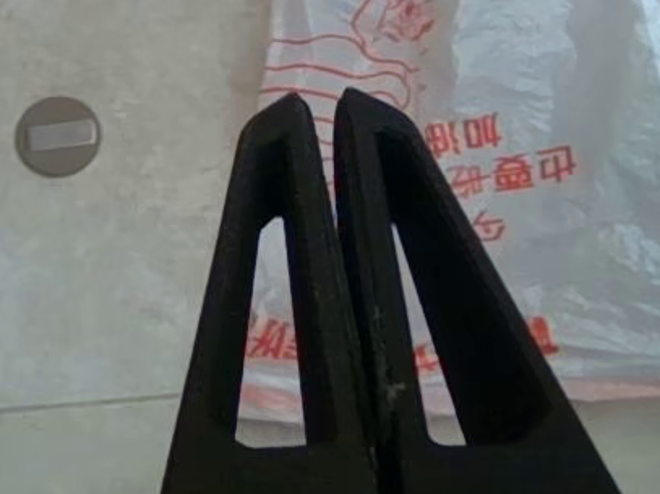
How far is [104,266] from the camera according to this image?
0.709m

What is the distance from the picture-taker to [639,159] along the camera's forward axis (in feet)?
2.022

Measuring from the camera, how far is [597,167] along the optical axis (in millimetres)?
630

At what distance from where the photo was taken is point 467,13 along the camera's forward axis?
63.6 cm

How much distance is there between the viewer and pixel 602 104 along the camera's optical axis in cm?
62.1

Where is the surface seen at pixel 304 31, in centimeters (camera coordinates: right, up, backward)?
(-2.0, 14.5, -70.4)

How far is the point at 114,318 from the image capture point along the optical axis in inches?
27.51

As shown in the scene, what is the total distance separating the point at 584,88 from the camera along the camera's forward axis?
24.64 inches

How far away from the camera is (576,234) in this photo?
2.115 ft

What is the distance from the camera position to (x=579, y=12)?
61.8 centimetres

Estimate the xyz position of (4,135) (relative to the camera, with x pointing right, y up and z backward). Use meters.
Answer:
(-0.233, 0.079, -0.729)

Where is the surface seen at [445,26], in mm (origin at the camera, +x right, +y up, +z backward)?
(66, 134, -643)
